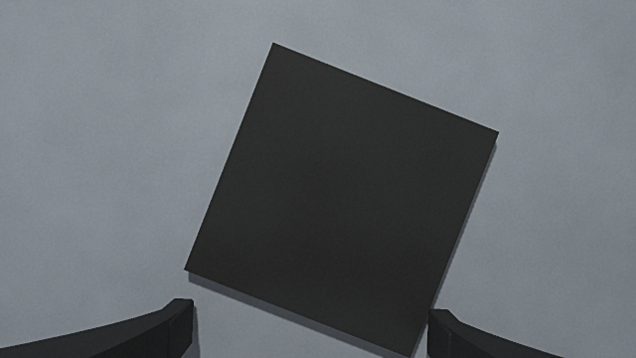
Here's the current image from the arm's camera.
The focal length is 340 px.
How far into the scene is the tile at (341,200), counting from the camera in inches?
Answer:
About 5.5 inches from the camera.
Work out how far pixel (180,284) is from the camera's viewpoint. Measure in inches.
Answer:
5.6 inches, roughly.
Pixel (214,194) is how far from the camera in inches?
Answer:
Maybe 5.4 inches.
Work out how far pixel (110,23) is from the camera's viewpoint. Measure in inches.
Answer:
Roughly 5.6 inches.
